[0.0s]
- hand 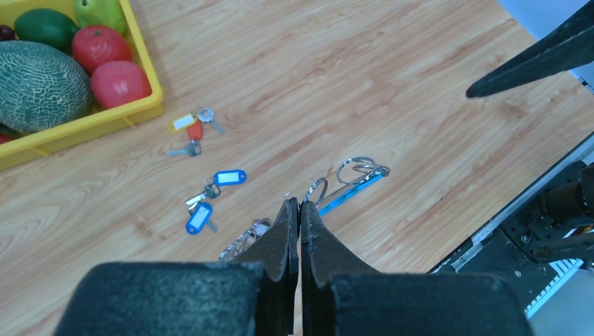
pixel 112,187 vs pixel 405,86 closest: pixel 112,187
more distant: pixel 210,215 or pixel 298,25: pixel 298,25
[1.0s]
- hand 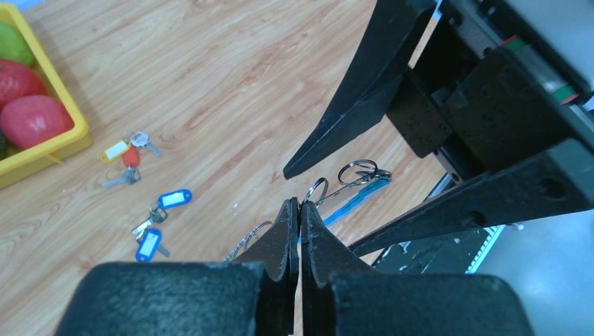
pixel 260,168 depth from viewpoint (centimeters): 48.7
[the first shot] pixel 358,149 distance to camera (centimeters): 49.0
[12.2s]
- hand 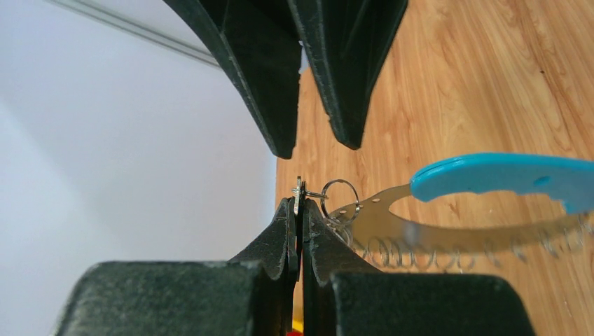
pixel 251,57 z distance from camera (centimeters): 15.4
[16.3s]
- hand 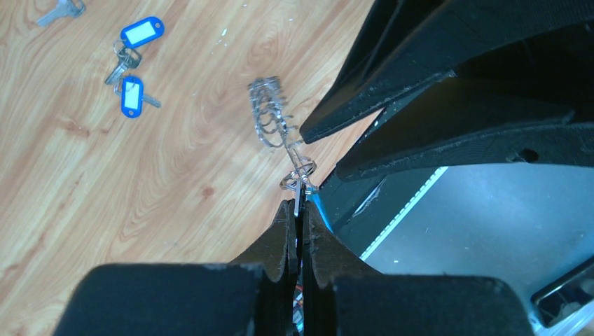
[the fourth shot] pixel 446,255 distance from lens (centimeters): 47.9
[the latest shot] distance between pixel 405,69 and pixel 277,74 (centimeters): 29.2
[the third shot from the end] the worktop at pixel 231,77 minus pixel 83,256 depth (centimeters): 12.2
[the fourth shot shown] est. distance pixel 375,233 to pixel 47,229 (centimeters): 44.1
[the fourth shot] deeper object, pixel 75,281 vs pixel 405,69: pixel 75,281
